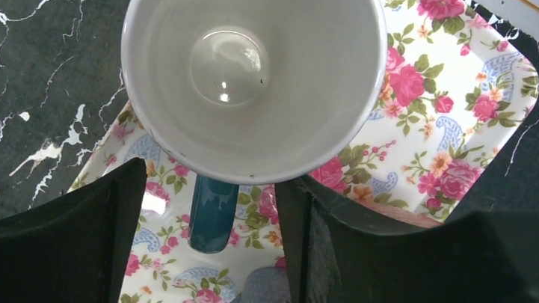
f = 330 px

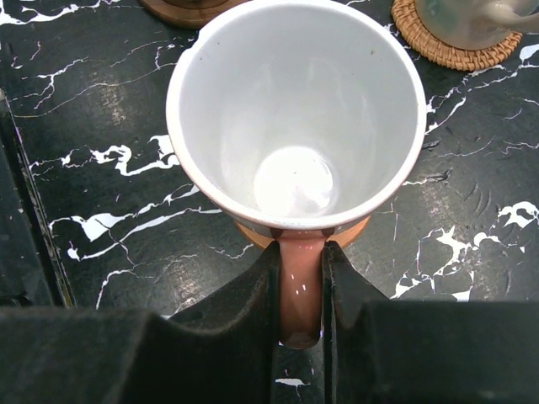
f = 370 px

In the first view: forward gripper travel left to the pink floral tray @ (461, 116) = 2.4 in
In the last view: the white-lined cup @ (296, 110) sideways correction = 0.1 in left
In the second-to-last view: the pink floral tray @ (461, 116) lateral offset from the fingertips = 6.7 in right
